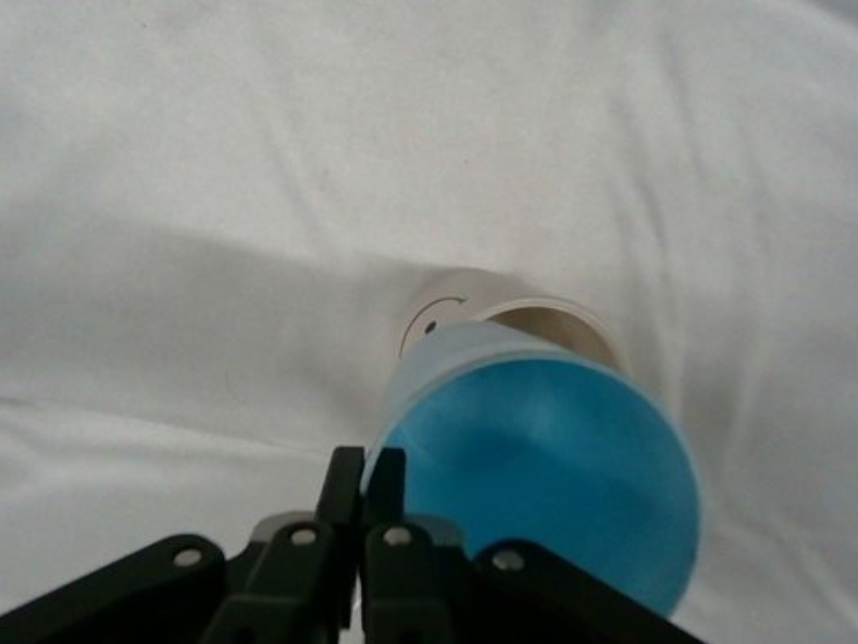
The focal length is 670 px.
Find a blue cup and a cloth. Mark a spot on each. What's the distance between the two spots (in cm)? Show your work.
Blue cup: at (528, 439), depth ~ 21.8 cm
Cloth: at (201, 96), depth ~ 30.7 cm
Offset in the image plane ~ 19.1 cm
Depth offset = 30.7 - 21.8 = 8.9 cm
Distance = sqrt(offset in the image plane**2 + depth offset**2) = sqrt(19.1**2 + 8.9**2) = 21.1 cm
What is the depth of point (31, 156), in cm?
29.8
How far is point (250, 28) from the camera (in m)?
0.307
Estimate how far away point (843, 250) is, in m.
0.379
